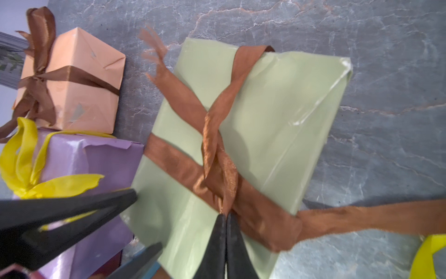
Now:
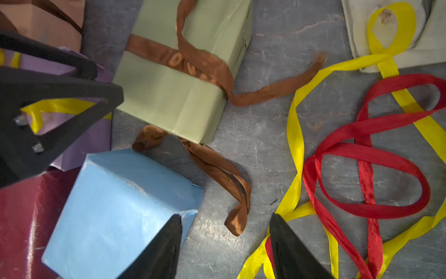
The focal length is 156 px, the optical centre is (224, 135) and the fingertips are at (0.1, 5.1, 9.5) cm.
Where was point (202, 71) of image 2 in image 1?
[238, 215]
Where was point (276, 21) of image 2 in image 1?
[382, 86]
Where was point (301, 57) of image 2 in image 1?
[441, 158]
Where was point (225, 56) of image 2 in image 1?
[288, 199]
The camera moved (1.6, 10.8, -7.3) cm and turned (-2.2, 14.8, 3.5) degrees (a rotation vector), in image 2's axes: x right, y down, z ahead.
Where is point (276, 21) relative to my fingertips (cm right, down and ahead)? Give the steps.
Same point in image 1: (382, 86)
Lens distortion: small, but non-square pixels can throw off triangulation
Depth ≈ 23.6 cm
Right of the camera ≈ 7.9 cm
Down from the camera ≈ -16.1 cm
From the fingertips = (right, down, depth) − fingertips = (7.9, -16.1, 23.6) − (0.1, 5.1, 9.5) = (7.8, -21.2, 14.1) cm
Between the fingers? no
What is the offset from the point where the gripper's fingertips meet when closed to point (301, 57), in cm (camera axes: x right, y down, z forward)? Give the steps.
Same point in image 1: (441, 158)
Lens distortion: small, but non-square pixels can throw off triangulation
Depth ≈ 22.9 cm
Right of the camera ≈ 11.3 cm
Down from the camera ≈ -10.6 cm
From the fingertips = (right, down, depth) − fingertips = (11.3, -10.6, 22.9) − (0.1, 5.1, 9.5) = (11.2, -15.7, 13.4) cm
Between the fingers? no
